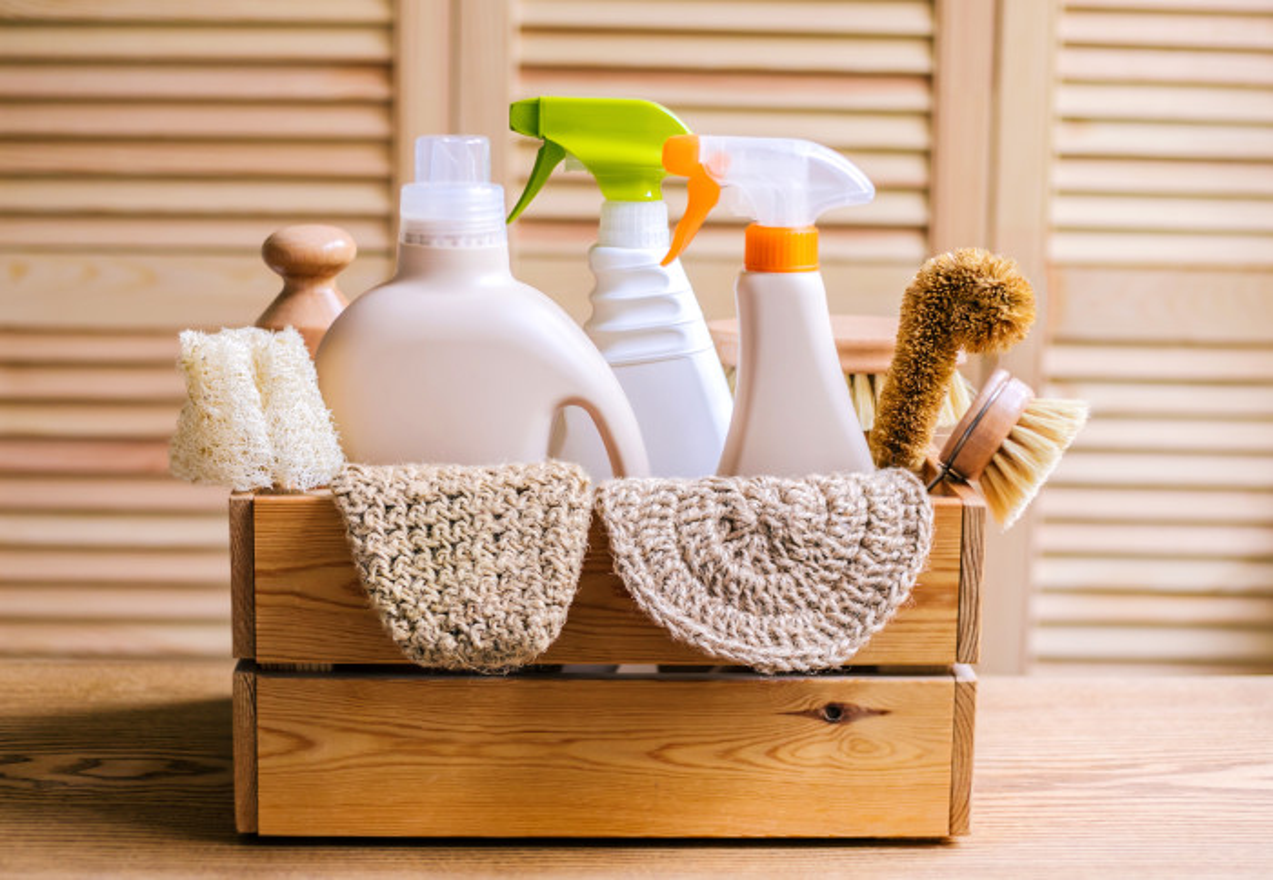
(1) Depth of the spray bottle with green trigger seen at 633,284 from the viewer?
Solution: Approximately 90.0 cm.
(2) how long is the knitted washcloth seen at 770,559 actually, not in the image
Solution: Approximately 12.2 cm.
